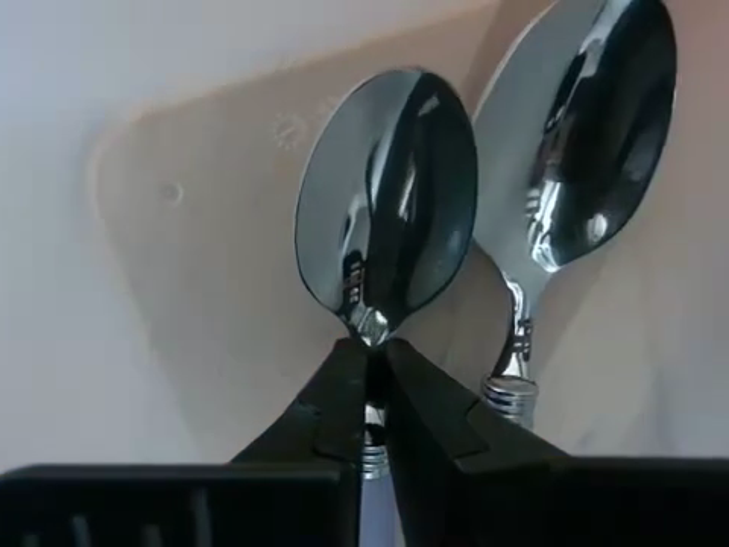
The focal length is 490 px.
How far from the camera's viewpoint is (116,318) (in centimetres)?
10.5

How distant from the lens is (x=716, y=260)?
110 millimetres

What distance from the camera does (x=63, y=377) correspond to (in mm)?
109

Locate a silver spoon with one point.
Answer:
(386, 198)

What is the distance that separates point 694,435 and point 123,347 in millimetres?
135

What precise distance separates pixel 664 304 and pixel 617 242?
0.061ft

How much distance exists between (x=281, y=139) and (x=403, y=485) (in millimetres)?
68

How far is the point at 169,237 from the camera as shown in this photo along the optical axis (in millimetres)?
101

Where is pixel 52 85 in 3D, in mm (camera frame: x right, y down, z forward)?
(-62, -37, 92)

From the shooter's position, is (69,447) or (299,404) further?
(69,447)

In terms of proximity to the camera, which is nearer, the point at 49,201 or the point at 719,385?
the point at 49,201

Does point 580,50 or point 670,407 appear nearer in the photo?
point 580,50

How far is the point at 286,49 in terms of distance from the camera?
9.3 cm

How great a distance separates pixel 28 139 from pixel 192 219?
37 mm

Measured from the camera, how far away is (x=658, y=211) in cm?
10.6

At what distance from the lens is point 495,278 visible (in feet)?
0.354

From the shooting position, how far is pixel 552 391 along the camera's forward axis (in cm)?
11.5

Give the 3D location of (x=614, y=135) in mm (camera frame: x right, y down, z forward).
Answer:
(47, -26, 96)
